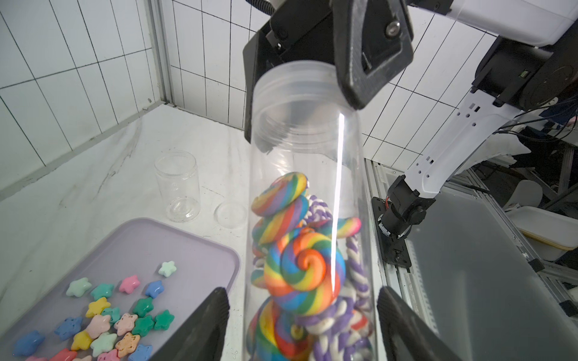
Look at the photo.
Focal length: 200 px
If the centre marker had to be moved to sit on the lilac tray located at 145,243, should the marker go right or left?
Answer: Left.
Would a small pan to the left move the lilac tray located at 145,243 closer to the edge of the picture?
Answer: No.
